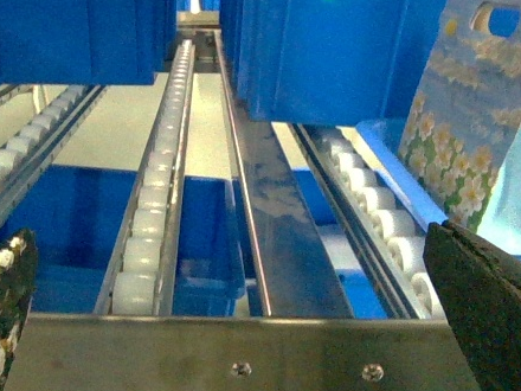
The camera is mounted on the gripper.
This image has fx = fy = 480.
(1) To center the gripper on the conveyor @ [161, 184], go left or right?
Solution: left
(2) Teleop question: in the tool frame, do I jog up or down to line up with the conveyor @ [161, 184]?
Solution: down
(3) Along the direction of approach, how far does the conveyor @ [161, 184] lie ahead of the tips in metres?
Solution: 0.248 m
